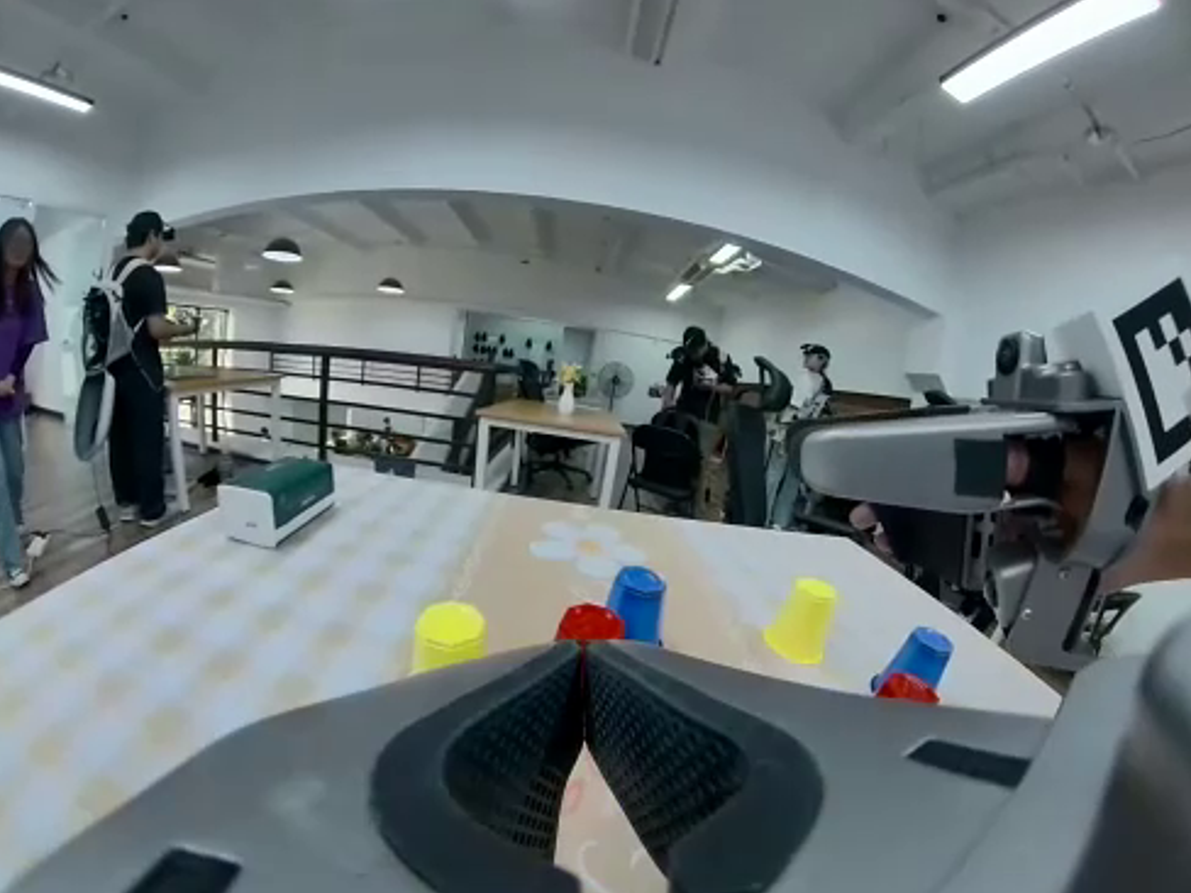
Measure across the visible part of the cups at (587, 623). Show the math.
Actual span: about 4.7 cm
Opposite edges: (560, 623), (623, 623)
Span in pixels = 623 - 560 = 63 px
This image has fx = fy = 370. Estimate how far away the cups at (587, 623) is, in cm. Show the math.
Distance = focal length * actual span / span in pixels = 370 * 4.7 / 63 = 27.6 cm
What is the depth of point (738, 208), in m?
2.007
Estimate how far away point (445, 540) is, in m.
0.492
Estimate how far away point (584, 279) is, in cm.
428.9
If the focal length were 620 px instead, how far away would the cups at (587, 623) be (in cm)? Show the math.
Distance = focal length * actual span / span in pixels = 620 * 4.7 / 63 = 46.3 cm
